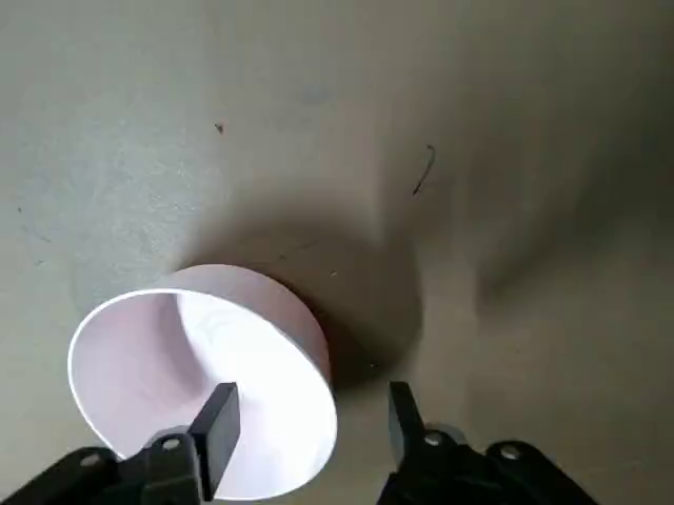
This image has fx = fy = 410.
Point (160, 322) — depth? (in centimetres)
around 21.4 cm
How much distance separates the camera from point (123, 446)? (in centimetres)
around 19.6 cm
Tell me the distance from the viewpoint to point (540, 396). (in centimetres)
around 20.3 cm
Along the viewing direction, how far away is point (484, 319)? (in centimetres)
around 18.9 cm
Estimate how far from the lens point (309, 229) is. (in centimetres)
around 18.1 cm
What distance is point (466, 196) from the camera at? (in centimetres)
around 16.5 cm
how far away is point (561, 24) from the camera in this shot
(in centimetres)
around 13.6 cm
Straight-line distance, point (561, 24) to point (466, 196)? (in centimetres)
around 6.6 cm
